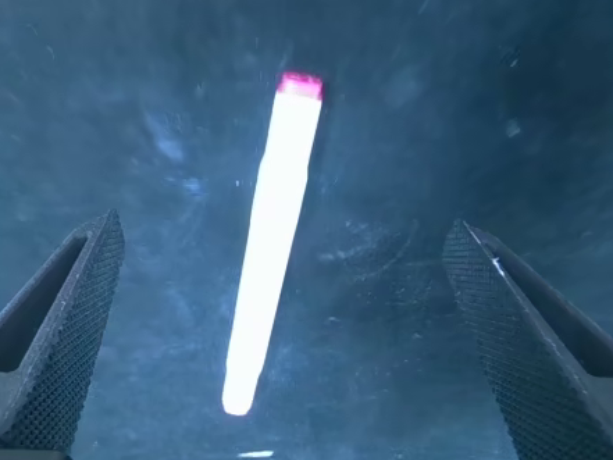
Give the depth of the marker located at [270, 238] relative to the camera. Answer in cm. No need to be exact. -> Somewhere near 17 cm.
